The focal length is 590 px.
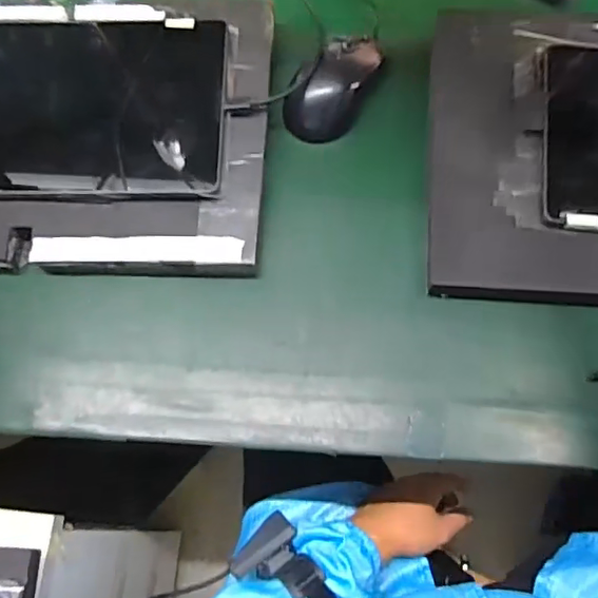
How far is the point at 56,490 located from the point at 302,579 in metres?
0.436

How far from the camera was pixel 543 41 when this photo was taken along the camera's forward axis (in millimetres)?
529

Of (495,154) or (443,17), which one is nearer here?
(495,154)

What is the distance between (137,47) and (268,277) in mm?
230

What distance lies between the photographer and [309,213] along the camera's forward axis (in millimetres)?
499

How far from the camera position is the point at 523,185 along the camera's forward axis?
482mm

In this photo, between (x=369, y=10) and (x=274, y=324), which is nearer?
(x=274, y=324)

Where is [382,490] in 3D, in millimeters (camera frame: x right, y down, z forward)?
(90, 207, 618)

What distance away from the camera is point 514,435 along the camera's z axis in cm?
44.6

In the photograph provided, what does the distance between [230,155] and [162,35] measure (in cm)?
13.0

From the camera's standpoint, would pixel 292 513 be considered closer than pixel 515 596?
No

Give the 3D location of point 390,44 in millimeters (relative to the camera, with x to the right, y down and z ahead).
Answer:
(85, -232, 567)

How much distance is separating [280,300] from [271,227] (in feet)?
0.208

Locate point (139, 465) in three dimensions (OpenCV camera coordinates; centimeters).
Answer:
(-21.8, 22.9, 79.2)

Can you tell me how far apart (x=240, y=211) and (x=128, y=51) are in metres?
0.177

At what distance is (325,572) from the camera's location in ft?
1.634

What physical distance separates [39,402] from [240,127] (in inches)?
10.95

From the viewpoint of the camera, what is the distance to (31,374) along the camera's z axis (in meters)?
0.464

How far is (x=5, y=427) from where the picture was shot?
45.5 cm

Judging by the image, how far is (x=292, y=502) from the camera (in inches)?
22.93

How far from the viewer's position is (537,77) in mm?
515
